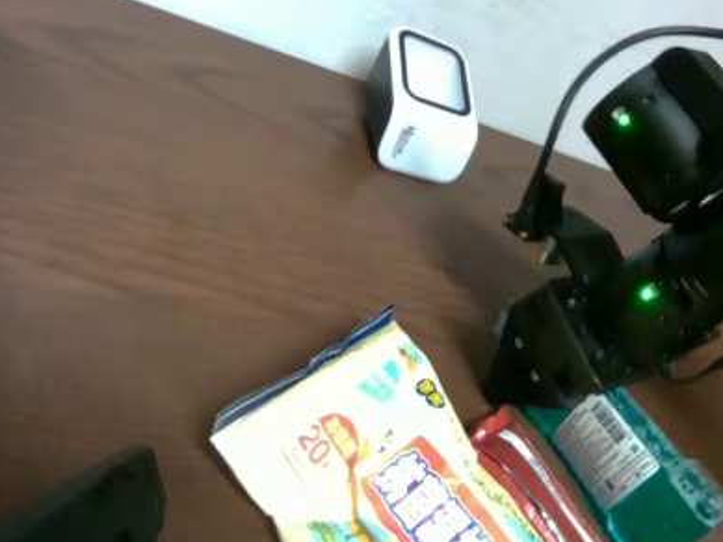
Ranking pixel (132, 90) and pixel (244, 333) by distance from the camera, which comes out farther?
pixel (132, 90)
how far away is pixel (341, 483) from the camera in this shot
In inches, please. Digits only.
10.8
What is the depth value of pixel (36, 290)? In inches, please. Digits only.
12.4
